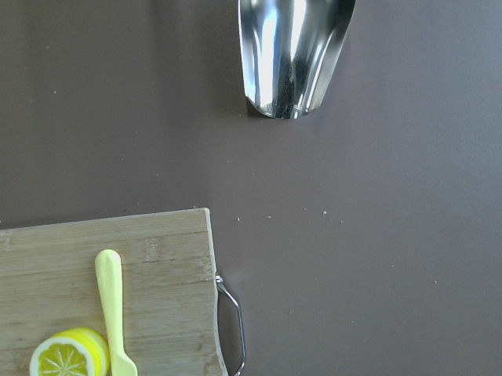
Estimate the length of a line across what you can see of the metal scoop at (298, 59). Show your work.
Real size ≈ 8.4 cm
Endpoints: (241, 59), (337, 59)
Size in the image = 337 − 241 = 96 px
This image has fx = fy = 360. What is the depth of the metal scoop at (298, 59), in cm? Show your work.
Distance = focal length × real size / size in the image = 360 × 8.4 / 96 = 31.5 cm
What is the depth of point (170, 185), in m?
0.34
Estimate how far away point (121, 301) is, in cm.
32.4
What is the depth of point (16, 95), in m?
0.34
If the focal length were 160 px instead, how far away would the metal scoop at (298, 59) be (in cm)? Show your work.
Distance = focal length × real size / size in the image = 160 × 8.4 / 96 = 14.0 cm
